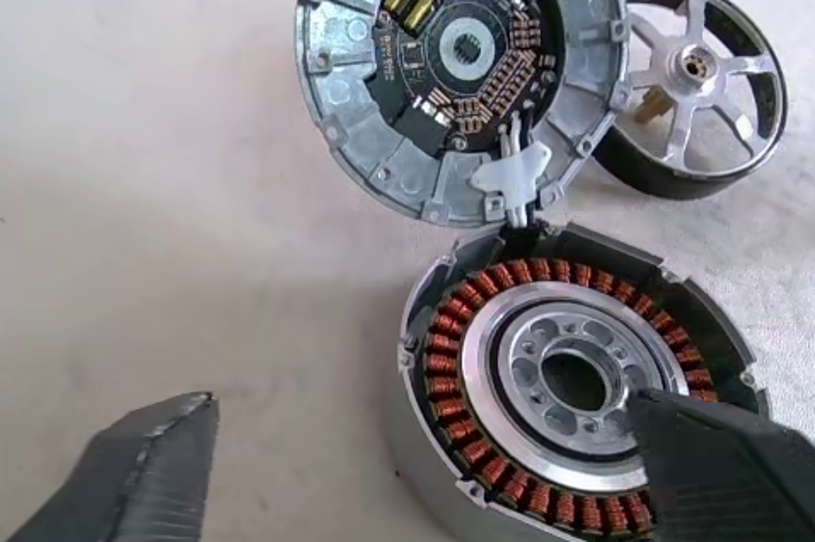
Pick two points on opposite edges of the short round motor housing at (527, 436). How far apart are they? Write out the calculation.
Physical span ≈ 8.8 cm
Edge pixels: (456, 535), (657, 259)
Span in the image = sqrt((657 - 456)^2 + (535 - 259)^2) = 341 px
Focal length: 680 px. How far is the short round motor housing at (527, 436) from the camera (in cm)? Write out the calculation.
Depth = focal length * physical span / span in the image = 680 * 8.8 / 341 = 17.5 cm
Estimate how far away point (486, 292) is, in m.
0.171
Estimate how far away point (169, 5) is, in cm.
25.3
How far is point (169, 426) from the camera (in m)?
0.083
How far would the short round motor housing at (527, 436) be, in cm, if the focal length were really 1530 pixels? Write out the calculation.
Depth = focal length * physical span / span in the image = 1530 * 8.8 / 341 = 39.5 cm
